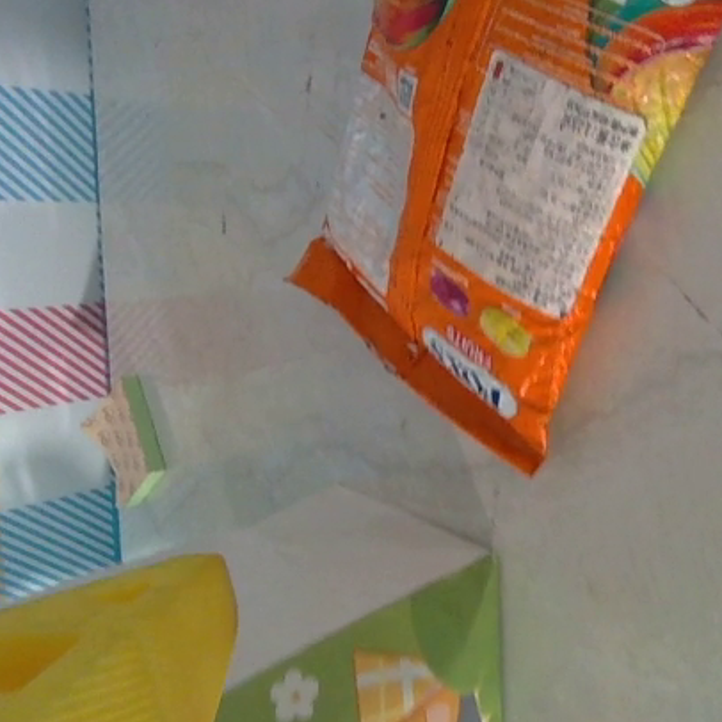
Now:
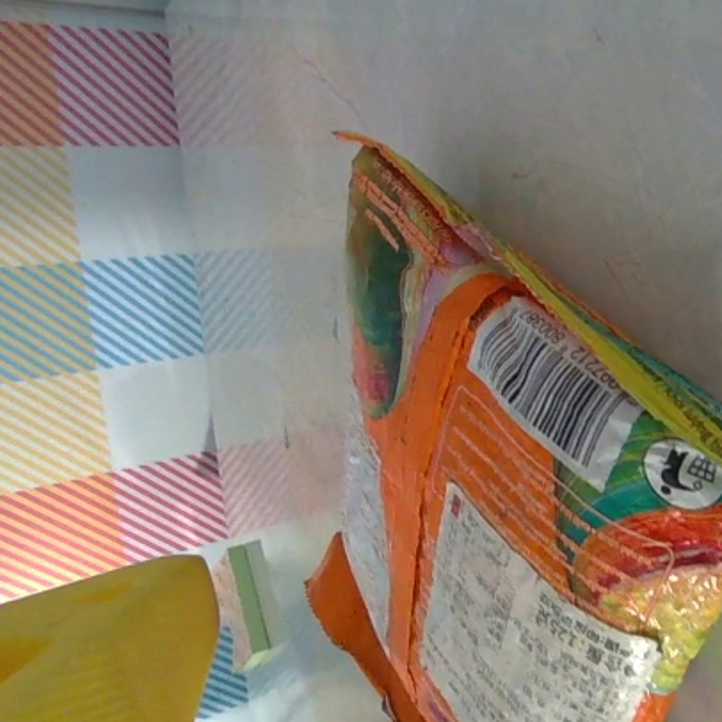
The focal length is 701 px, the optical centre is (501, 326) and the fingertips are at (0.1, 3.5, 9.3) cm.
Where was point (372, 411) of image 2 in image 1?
[413, 41]
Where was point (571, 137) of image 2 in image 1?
out of view
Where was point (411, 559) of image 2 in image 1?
[441, 146]
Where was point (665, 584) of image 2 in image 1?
[656, 69]
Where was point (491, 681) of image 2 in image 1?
[511, 204]
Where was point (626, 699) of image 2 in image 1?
[618, 174]
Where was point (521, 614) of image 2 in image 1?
[548, 127]
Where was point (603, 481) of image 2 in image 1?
out of view
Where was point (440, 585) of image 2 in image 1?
[470, 149]
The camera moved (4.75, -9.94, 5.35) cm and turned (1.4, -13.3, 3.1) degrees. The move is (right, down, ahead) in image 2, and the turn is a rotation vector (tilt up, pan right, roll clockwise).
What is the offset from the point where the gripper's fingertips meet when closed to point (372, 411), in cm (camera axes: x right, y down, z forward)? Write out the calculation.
Same point in image 1: (413, 41)
Lens distortion: small
With the camera's turn undone = (413, 41) rotated by (-1.4, 13.3, -3.1) degrees = (562, 63)
Parallax in y = 63 − 411 = -348 px
Pixels from centre = 63 − 326 = -263 px
Depth = (focal length × move down − pixels from centre × move ahead) ÷ parallax = (701 × (-9.94) − (-263) × 5.35) ÷ (-348) = (-6967.94 − (-1407.05)) ÷ (-348) = -5560.89 ÷ (-348) = 16.0 cm
Right of the camera = (x − centre x) × depth ÷ focal length = (372 − 501) × 16.0 ÷ 701 = -2.9 cm
Down from the camera = (y − centre y) × depth ÷ focal length = (411 − 326) × 16.0 ÷ 701 = 1.9 cm
From the fingertips = (right, down, depth) − fingertips = (-2.9, 1.9, 16.0) − (0.1, 3.5, 9.3) = (-3.0, -1.6, 6.7) cm
Between the fingers? no
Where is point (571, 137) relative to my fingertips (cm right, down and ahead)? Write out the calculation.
Same point in image 1: out of view, so can't triangulate
Depth by eye ≈ 13.8 cm
Right of the camera = (x − centre x) × depth ÷ focal length = (571 − 501) × 13.8 ÷ 701 = 1.4 cm
Down from the camera = (y − centre y) × depth ÷ focal length = (137 − 326) × 13.8 ÷ 701 = -3.7 cm
From the fingertips = (right, down, depth) − fingertips = (1.4, -3.7, 13.8) − (0.1, 3.5, 9.3) = (1.3, -7.2, 4.5) cm
Between the fingers? no
